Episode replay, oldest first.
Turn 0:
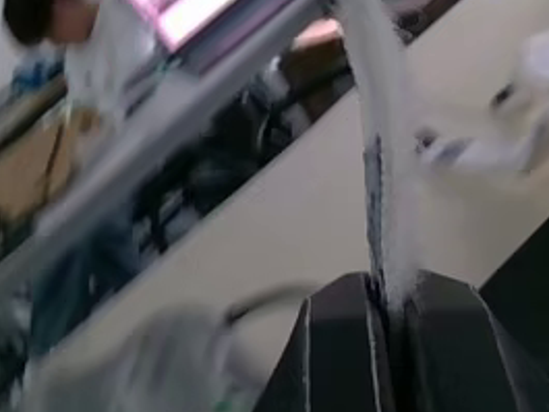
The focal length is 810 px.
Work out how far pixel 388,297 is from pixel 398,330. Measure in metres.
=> The distance is about 0.004 m.
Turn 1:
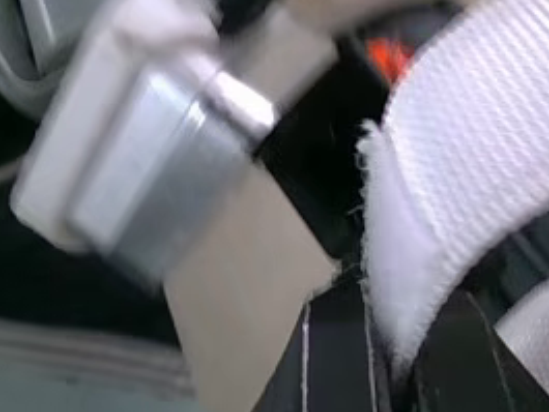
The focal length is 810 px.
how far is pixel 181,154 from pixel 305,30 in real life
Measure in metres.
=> 0.037 m
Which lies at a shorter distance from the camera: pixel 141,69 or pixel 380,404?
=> Pixel 380,404 is in front.
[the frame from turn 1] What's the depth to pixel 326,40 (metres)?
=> Maybe 0.147 m.
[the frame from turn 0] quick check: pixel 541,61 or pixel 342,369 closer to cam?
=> Pixel 342,369, it seems.
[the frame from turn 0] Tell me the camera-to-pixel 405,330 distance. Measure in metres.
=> The depth is 0.080 m.
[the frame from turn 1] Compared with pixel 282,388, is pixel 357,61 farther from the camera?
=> yes
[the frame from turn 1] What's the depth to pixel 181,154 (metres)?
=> It's roughly 0.123 m from the lens.
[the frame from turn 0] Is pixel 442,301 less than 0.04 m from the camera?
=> no
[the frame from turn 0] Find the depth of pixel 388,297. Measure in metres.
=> Pixel 388,297 sits about 0.082 m away.
